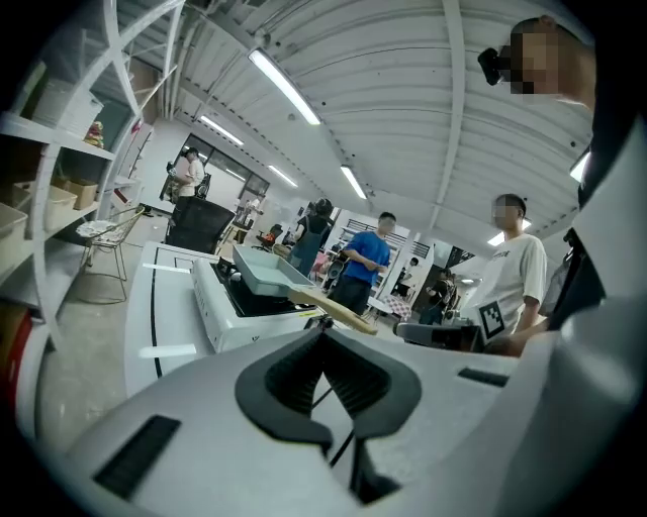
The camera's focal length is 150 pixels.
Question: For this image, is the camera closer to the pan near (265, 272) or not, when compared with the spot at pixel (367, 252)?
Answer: yes

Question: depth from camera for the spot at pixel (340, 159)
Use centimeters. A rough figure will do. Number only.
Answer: 269

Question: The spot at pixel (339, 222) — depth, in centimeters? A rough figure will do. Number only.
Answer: 479

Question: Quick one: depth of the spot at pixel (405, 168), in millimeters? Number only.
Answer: 2255

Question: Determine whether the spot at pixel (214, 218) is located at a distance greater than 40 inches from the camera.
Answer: yes

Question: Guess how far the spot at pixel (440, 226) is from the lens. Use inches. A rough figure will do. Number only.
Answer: 133

